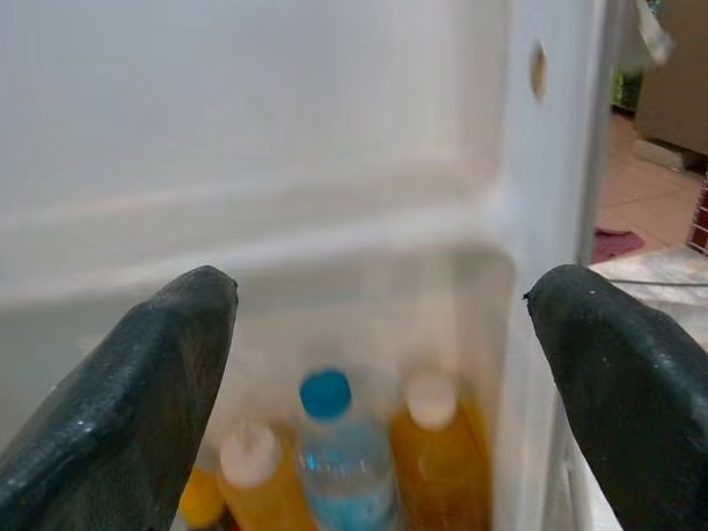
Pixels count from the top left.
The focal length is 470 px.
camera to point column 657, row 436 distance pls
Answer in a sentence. By my estimate, point column 657, row 436 is 64 mm from the camera.
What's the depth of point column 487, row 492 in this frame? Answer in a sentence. Along the camera's viewing axis, point column 487, row 492 is 307 mm out.
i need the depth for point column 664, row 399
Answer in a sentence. The distance between the lens and point column 664, row 399 is 63 mm.
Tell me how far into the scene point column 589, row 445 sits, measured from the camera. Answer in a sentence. The camera's distance to point column 589, row 445 comes out to 80 mm.
